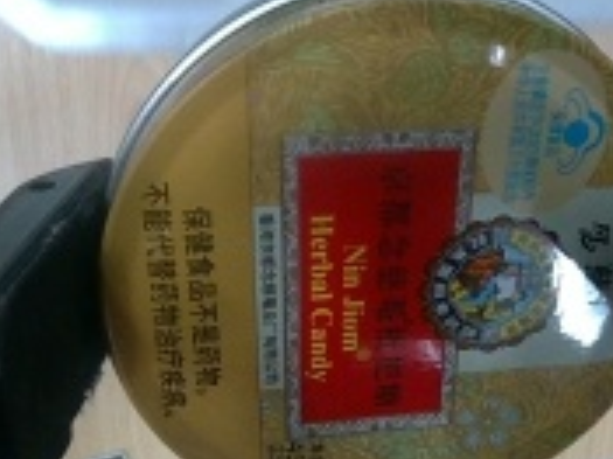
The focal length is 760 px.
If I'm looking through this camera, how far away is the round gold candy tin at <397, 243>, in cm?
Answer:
It's roughly 8.5 cm from the lens.
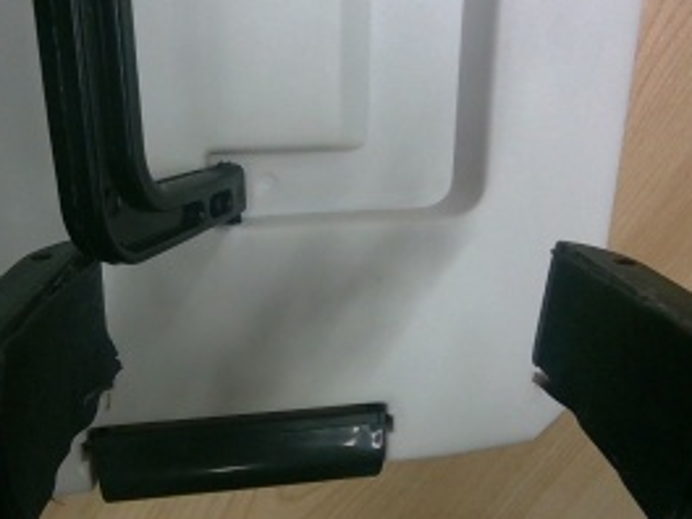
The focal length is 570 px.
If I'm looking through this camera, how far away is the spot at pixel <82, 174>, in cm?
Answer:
It's roughly 5.9 cm from the lens.
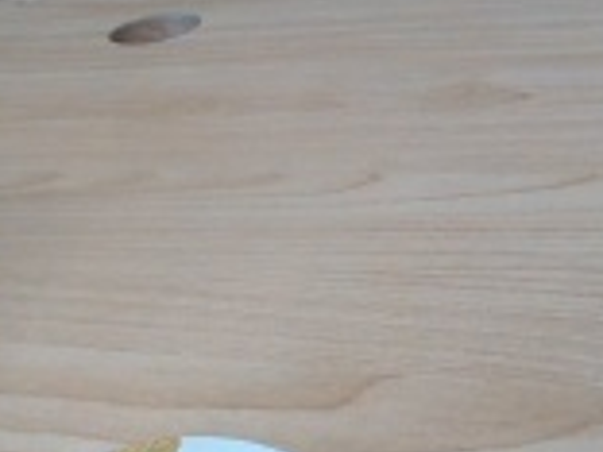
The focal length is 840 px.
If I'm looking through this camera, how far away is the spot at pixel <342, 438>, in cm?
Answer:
It's roughly 17.8 cm from the lens.
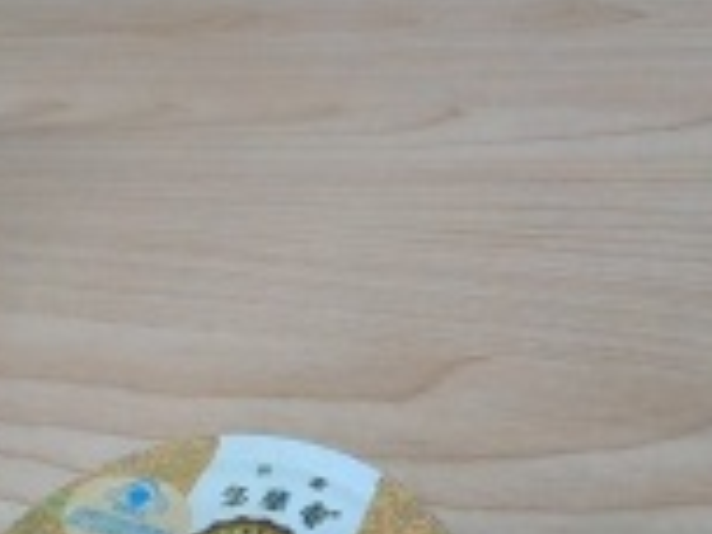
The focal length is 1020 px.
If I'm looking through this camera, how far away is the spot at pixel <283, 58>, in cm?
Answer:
It's roughly 30.8 cm from the lens.
